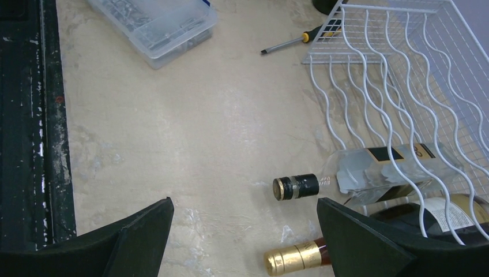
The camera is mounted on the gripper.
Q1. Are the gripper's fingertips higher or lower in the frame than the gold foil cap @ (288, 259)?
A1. The gripper's fingertips are higher in the frame.

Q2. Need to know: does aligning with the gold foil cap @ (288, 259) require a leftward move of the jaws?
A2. No.

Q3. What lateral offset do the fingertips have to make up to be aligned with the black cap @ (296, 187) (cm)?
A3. Something like 6.2 cm to the right.

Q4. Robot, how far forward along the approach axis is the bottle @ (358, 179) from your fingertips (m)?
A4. Approx. 0.121 m.

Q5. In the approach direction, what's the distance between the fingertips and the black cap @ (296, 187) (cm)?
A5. 10.8 cm more.

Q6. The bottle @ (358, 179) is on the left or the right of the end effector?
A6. Right, as far as I can tell.

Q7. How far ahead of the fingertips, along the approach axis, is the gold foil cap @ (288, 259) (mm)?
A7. Still 37 mm.

